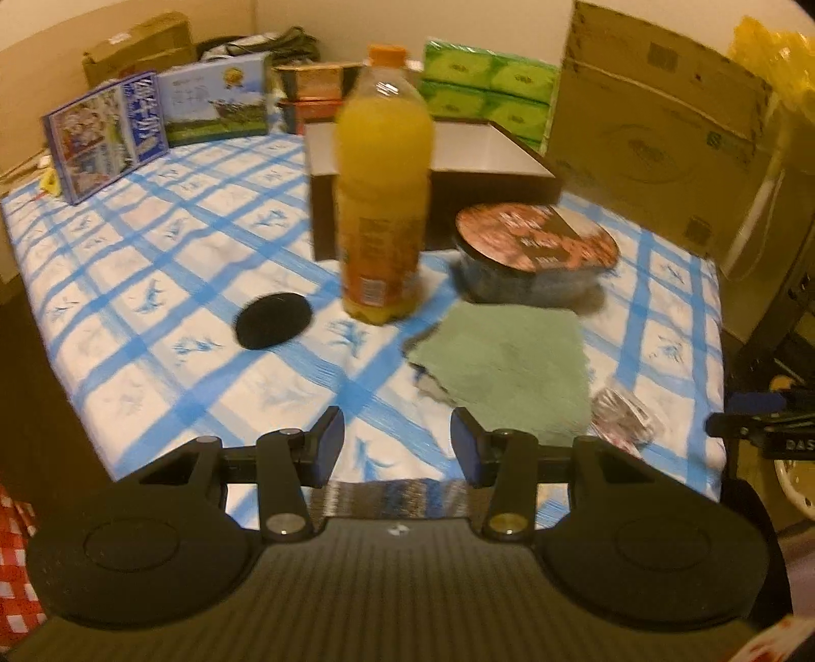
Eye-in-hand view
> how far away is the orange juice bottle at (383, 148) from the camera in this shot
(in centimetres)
Measured from the camera, the orange juice bottle at (383, 148) is 27.6 cm away.
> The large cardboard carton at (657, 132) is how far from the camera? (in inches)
The range from the camera to the large cardboard carton at (657, 132) is 19.6 in.
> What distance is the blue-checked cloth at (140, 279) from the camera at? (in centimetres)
The depth of the blue-checked cloth at (140, 279) is 42.5 cm.
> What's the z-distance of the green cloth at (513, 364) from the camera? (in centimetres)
In this image, the depth of the green cloth at (513, 364) is roughly 31.1 cm.
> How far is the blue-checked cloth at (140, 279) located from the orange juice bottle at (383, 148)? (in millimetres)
The actual distance between the blue-checked cloth at (140, 279) and the orange juice bottle at (383, 148) is close to 374 mm.
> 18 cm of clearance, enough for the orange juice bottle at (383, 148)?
yes
